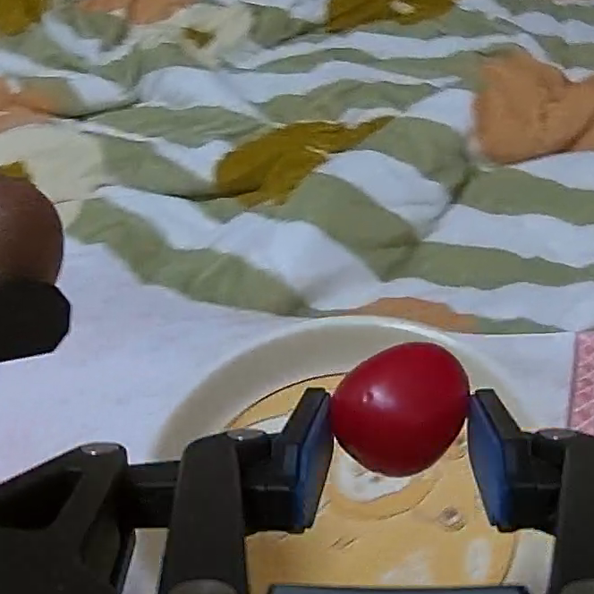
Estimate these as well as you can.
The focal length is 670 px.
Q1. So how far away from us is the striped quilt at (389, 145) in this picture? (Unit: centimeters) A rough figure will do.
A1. 76

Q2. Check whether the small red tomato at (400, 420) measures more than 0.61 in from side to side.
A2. Yes

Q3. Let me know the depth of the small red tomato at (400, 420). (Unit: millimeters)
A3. 134

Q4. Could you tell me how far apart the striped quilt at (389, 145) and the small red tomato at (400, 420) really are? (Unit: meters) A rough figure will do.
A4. 0.65

